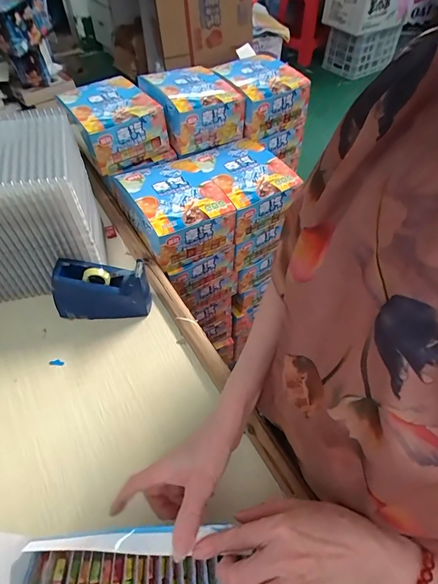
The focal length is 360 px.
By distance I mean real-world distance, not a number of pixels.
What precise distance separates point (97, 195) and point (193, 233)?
24.3 cm

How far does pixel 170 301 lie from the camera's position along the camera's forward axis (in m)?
0.557

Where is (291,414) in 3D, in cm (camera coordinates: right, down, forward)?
(6.8, 11.5, 33.3)

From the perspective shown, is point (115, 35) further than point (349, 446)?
Yes

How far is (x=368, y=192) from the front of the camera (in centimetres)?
22.1

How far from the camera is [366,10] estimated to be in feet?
7.080

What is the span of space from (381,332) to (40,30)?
200.7 centimetres

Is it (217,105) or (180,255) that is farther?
(217,105)

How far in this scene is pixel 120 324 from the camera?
55.4 cm

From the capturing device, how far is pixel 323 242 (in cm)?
26.2

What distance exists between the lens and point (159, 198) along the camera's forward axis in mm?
620

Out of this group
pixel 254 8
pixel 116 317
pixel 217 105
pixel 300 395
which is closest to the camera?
pixel 300 395

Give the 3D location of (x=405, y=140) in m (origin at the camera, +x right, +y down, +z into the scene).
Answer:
(0.107, -0.087, 0.204)

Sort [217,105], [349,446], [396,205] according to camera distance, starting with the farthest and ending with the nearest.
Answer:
[217,105] → [349,446] → [396,205]

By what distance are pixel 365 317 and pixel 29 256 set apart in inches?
18.13

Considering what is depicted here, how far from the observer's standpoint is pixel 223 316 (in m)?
0.884

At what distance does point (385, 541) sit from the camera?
28.6 centimetres

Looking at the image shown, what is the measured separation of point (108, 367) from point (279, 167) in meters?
0.479

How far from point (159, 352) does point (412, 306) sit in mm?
391

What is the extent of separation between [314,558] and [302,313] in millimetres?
191

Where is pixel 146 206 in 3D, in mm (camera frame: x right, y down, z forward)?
(-125, -147, 607)

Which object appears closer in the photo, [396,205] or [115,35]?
[396,205]

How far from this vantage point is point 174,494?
1.235ft
